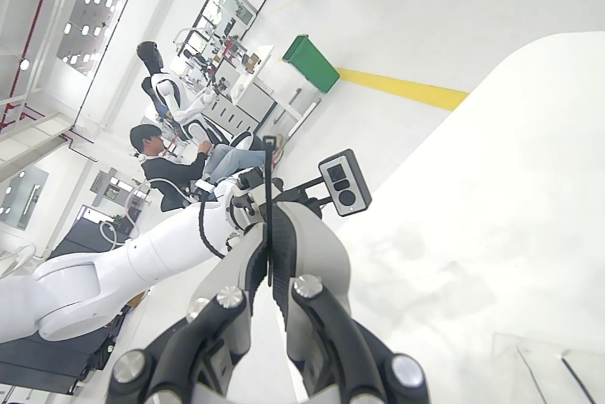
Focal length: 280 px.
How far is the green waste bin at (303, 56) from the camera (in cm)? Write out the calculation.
True size ≈ 48.7 cm
Edge pixels: (291, 44), (336, 81)
Apparent size = sqrt((336 - 291)^2 + (81 - 44)^2) = 58 px
Distance from the camera = focal length * true size / apparent size = 280 * 48.7 / 58 = 235.1 cm
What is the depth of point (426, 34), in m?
1.718
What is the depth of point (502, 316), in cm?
26.3
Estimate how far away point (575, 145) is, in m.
0.283
